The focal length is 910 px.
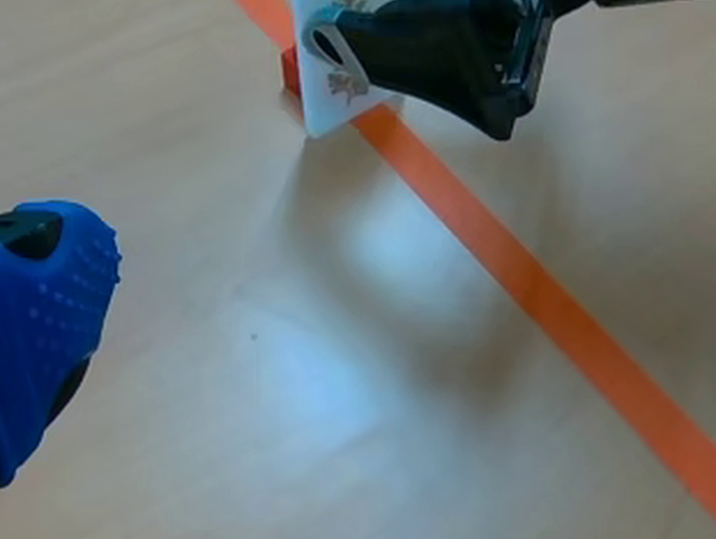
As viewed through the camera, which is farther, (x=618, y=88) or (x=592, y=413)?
(x=618, y=88)

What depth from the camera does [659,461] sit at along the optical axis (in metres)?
0.312

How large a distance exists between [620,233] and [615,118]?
0.061 meters

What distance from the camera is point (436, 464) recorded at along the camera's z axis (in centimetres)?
31.2

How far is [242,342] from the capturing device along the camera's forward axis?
1.103ft

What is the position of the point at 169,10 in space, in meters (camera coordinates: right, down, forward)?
(-0.089, -0.123, 0.427)

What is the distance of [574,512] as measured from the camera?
0.995 feet

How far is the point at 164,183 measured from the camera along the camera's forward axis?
1.225 feet

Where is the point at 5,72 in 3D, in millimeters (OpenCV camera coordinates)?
(-157, -88, 405)

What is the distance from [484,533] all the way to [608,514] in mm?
42

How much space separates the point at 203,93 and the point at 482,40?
168 millimetres

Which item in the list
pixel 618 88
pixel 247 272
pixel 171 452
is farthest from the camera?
pixel 618 88

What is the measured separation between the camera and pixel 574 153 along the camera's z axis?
383mm

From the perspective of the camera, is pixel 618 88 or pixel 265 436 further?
pixel 618 88

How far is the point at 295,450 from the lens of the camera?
31.5 centimetres

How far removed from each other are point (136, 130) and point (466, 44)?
0.175m

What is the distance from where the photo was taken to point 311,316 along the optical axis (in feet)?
1.122

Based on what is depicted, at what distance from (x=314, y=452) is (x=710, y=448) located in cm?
13.7

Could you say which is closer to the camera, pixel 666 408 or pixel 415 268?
pixel 666 408

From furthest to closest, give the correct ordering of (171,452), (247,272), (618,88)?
(618,88)
(247,272)
(171,452)

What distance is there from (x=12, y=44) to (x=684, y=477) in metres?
0.337

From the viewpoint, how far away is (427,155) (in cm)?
38.2

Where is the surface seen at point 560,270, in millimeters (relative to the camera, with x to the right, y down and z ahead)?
(79, 0, 352)
